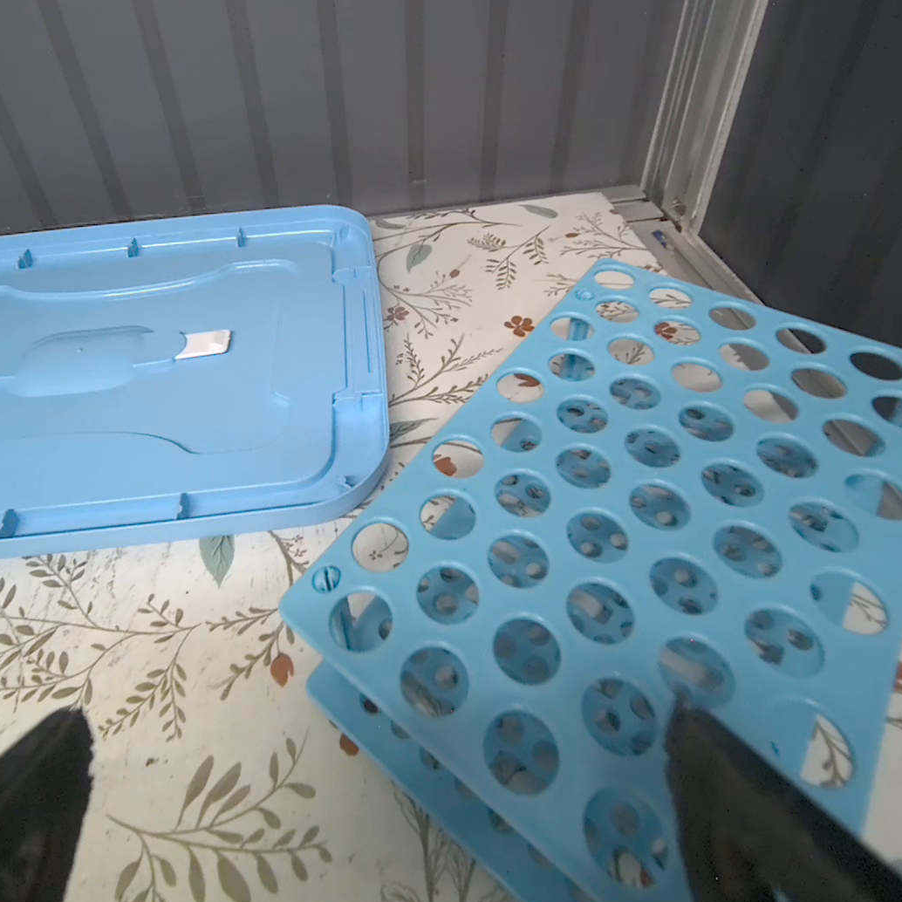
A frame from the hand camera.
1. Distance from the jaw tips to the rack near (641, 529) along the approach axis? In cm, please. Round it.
7
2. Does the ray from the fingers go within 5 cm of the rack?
no
